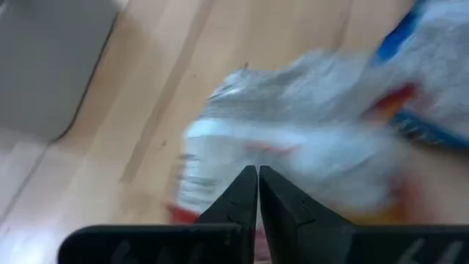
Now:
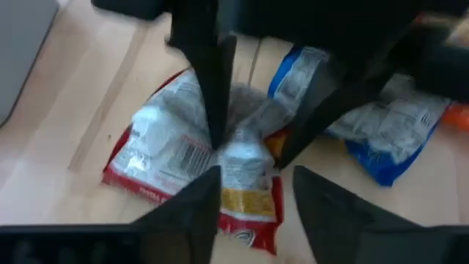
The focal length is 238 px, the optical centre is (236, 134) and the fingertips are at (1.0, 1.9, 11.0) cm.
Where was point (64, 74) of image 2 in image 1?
[121, 77]
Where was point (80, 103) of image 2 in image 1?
[136, 106]
